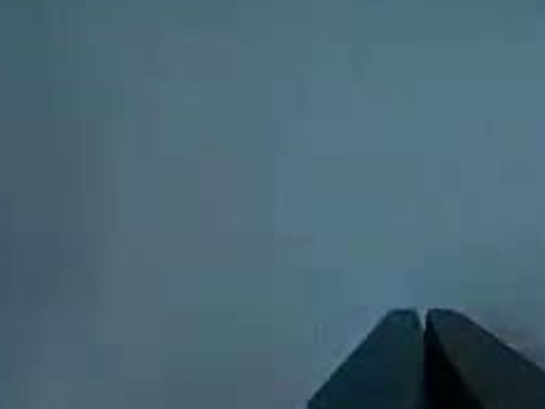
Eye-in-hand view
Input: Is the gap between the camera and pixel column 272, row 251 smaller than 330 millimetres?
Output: Yes
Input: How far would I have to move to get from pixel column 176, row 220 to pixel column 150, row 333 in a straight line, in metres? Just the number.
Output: 0.026
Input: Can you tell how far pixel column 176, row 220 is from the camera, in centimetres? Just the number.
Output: 17.4
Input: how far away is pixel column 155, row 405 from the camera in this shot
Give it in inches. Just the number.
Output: 6.1
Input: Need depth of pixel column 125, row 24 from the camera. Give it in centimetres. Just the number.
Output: 20.0
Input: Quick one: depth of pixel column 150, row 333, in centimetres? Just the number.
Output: 16.3
